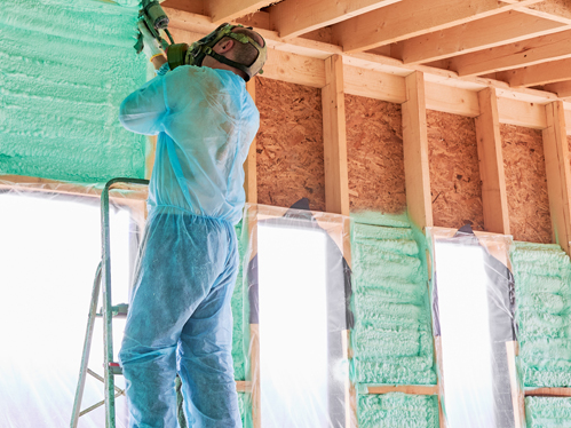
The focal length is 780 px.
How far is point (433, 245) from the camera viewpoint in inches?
164

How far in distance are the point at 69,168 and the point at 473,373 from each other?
237cm

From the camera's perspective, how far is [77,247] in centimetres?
316

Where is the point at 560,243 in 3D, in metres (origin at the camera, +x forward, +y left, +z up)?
(4.70, -1.57, -0.18)

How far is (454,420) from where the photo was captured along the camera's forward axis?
4.06 m

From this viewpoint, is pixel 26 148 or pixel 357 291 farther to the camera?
pixel 357 291

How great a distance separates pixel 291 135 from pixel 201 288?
1.73m

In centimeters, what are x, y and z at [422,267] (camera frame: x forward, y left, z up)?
(414, -70, -28)

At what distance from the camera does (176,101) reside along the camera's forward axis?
253 centimetres

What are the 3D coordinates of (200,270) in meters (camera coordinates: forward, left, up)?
(2.41, 0.27, -0.18)

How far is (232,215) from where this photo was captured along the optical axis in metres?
2.60

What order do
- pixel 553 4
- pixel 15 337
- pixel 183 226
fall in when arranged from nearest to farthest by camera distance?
pixel 183 226 → pixel 15 337 → pixel 553 4

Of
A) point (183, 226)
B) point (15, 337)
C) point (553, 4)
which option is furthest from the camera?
point (553, 4)

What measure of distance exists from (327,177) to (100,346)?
4.95 feet

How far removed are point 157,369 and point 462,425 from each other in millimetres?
2278

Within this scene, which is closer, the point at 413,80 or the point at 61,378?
the point at 61,378

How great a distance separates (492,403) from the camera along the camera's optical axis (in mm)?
4201

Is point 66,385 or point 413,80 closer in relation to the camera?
point 66,385

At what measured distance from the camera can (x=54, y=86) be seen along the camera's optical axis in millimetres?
3249

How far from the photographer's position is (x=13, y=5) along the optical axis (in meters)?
3.22

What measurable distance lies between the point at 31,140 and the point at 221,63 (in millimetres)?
941

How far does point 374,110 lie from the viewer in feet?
14.2

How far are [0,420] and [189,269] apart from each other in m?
1.09
